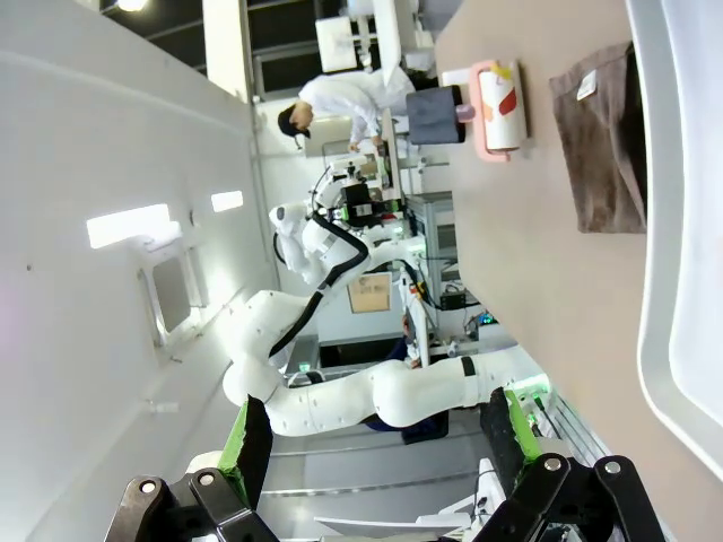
Q: Which one is closer to the lens, point column 194, row 134 or point column 584, row 308, in this image?
A: point column 584, row 308
Q: please estimate depth for point column 678, row 158
(Unit: meters) Digits only.
A: 0.221
Q: How far is point column 611, row 434 from point column 278, row 503 (meters)? Digits only.
A: 3.764
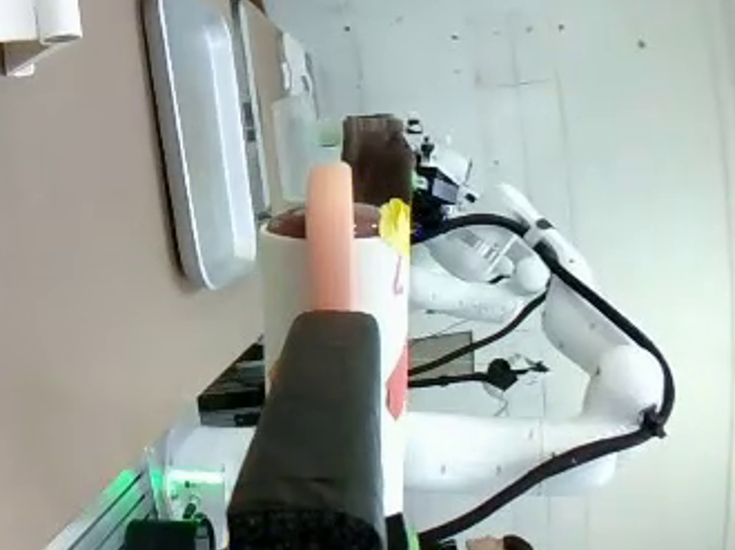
Q: Which one is closer to the lens, point column 125, row 317 or point column 520, row 107, in this image?
A: point column 125, row 317
Q: please estimate depth for point column 197, row 188
(Unit: meters) Digits only.
A: 0.956
Q: How far is point column 148, row 522 from point column 520, row 107 (meters)? Digits only.
A: 3.230
